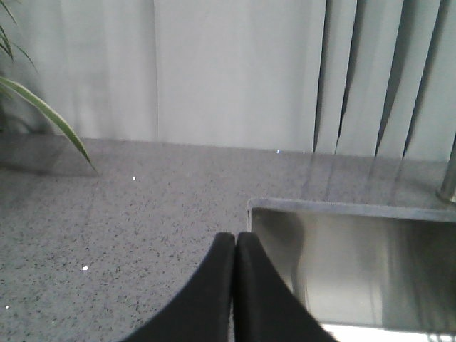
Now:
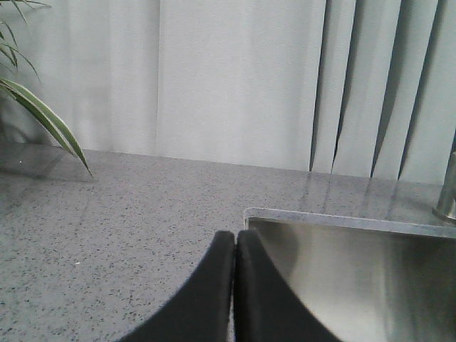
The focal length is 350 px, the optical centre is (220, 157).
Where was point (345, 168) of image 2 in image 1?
[350, 147]
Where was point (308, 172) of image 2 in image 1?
[312, 153]
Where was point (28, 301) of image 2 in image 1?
[39, 312]
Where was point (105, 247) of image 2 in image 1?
[111, 250]
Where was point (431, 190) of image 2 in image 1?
[436, 169]
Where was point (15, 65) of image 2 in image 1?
[10, 55]
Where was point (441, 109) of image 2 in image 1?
[449, 85]
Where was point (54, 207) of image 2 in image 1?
[60, 207]
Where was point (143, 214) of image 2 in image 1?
[147, 211]
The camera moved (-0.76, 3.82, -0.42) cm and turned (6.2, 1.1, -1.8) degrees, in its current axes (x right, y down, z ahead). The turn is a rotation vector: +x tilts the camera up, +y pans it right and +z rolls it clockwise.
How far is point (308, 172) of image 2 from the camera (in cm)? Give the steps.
In image 1: (312, 153)
Lens distortion: small
Corrected for the turn = (312, 153) rotated by (-6.2, -1.1, 1.8) degrees = (305, 194)
Shift in y = 194 - 172 = 22 px
Pixels from centre = 194 - 157 = 37 px
Depth = (focal length * move down - pixels from centre * move ahead) / shift = (350 * 3.82 - 37 * (-0.42)) / 22 = (1337 - (-15.54)) / 22 = 1352.54 / 22 = 61.5 cm
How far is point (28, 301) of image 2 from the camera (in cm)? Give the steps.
In image 1: (39, 312)
Lens distortion: small
Corrected for the turn = (39, 312) rotated by (-6.2, -1.1, 1.8) degrees = (14, 355)
Shift in y = 355 - 301 = 54 px
Pixels from centre = 355 - 157 = 198 px
Depth = (focal length * move down - pixels from centre * move ahead) / shift = (350 * 3.82 - 198 * (-0.42)) / 54 = (1337 - (-83.16)) / 54 = 1420.16 / 54 = 26.3 cm
